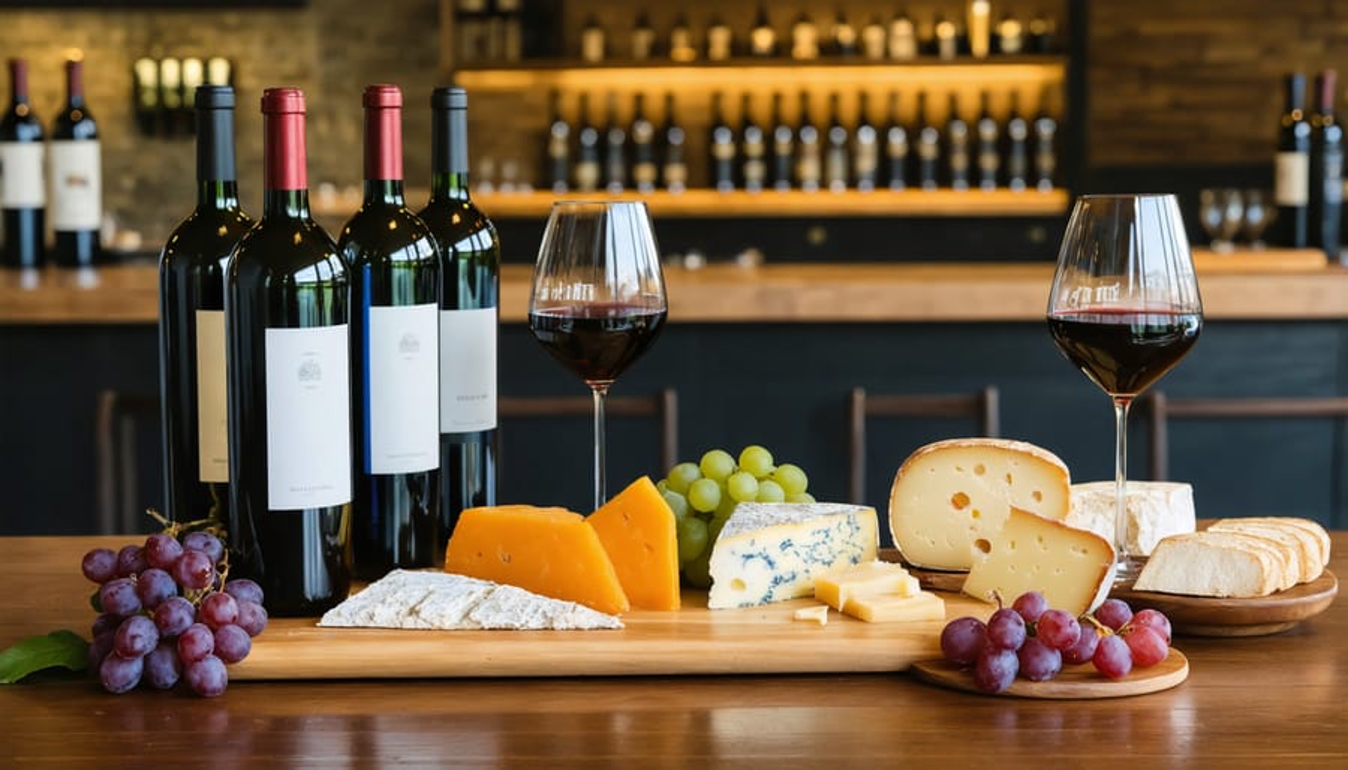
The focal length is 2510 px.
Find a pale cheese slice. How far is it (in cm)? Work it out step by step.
Location: (971, 496)
Edges: (890, 526), (1064, 463)
Size in pixels = sqrt((1064 - 890)^2 + (526 - 463)^2) = 185 px
Actual size ≈ 11.6 cm
Distance from the camera = focal length * actual size / size in pixels = 2510 * 11.6 / 185 = 157.4 cm
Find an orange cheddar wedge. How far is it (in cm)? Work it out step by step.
Location: (536, 555)
Edges: (454, 528), (620, 583)
Size in pixels = sqrt((620 - 454)^2 + (583 - 528)^2) = 175 px
Actual size ≈ 10.5 cm
Distance from the camera = focal length * actual size / size in pixels = 2510 * 10.5 / 175 = 150.6 cm
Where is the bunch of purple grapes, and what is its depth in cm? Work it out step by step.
Location: (1055, 641)
Edges: (941, 647), (1169, 635)
Size in pixels = sqrt((1169 - 941)^2 + (647 - 635)^2) = 228 px
Actual size ≈ 12.6 cm
Distance from the camera = focal length * actual size / size in pixels = 2510 * 12.6 / 228 = 138.7 cm
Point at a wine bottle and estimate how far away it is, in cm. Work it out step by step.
Location: (288, 385)
Edges: (283, 89), (292, 614)
Size in pixels = sqrt((292 - 283)^2 + (614 - 89)^2) = 525 px
Actual size ≈ 30.5 cm
Distance from the camera = focal length * actual size / size in pixels = 2510 * 30.5 / 525 = 145.8 cm
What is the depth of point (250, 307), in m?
1.438
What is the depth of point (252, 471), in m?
1.456
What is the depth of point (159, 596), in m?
1.391
